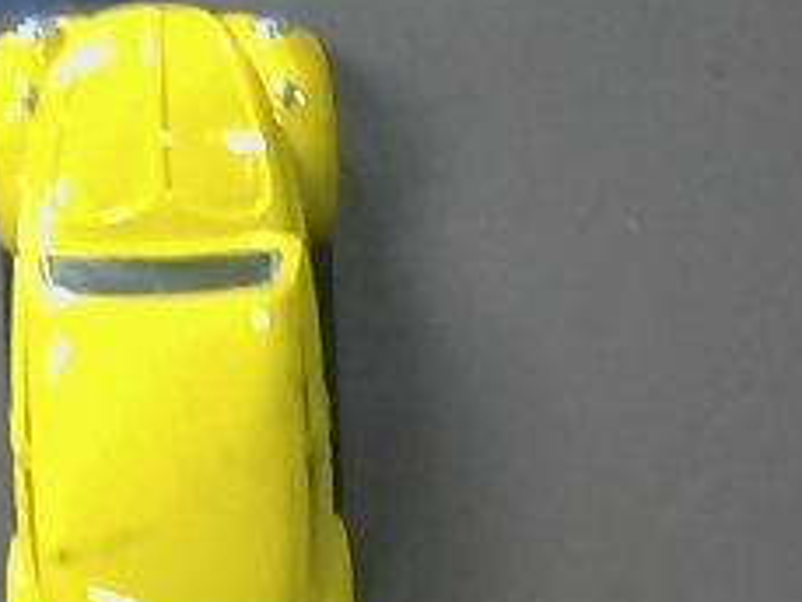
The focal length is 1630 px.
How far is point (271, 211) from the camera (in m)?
0.210
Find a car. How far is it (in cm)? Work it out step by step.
Location: (159, 145)
Endpoints: (9, 399), (328, 388)
Size in pixels = sqrt((328 - 9)^2 + (399 - 388)^2) = 319 px
True size ≈ 4.1 cm
Distance from the camera = focal length * true size / size in pixels = 1630 * 4.1 / 319 = 20.9 cm
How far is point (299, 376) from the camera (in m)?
0.207
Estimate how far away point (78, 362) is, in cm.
20.2
